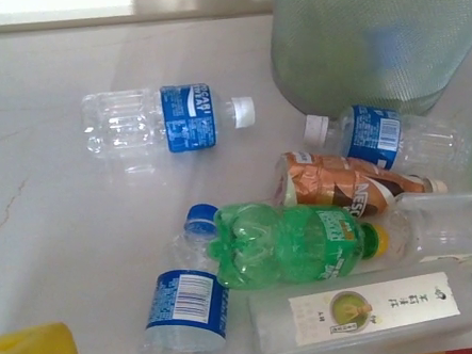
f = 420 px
Operator: Approaching the blue-labelled bottle @ 183,317 to sweep it over to the brown bottle @ 346,183: come at it from the right or left, in camera terms?
[A] right [B] left
Robot: B
Operator: If your eyes travel down the frame, which of the brown bottle @ 346,183 or the green bottle @ 294,244 is the final one they meet?
[A] the green bottle [B] the brown bottle
Robot: A
Operator: Setting something down next to the blue-labelled bottle @ 183,317 but not between the blue-labelled bottle @ 183,317 and the brown bottle @ 346,183, which side of the blue-labelled bottle @ 183,317 should it go, right or left?
[A] right [B] left
Robot: B
